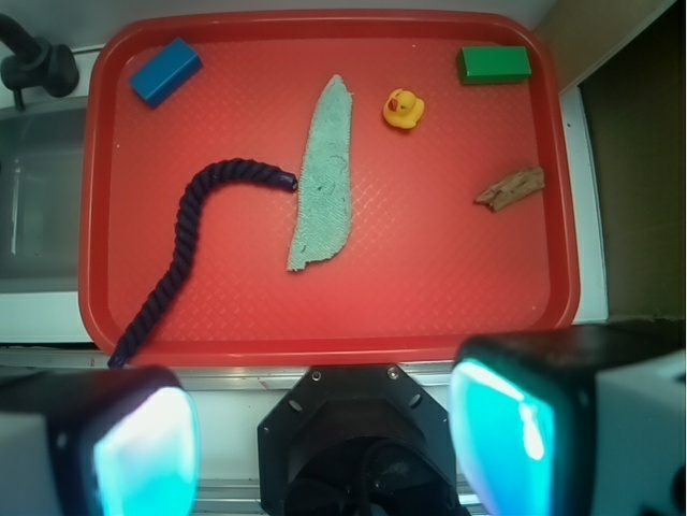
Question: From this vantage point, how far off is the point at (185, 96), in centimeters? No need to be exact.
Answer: ~31 centimeters

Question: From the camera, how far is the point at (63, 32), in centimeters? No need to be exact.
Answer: ~30 centimeters

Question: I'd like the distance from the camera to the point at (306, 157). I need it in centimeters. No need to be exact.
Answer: ~30 centimeters

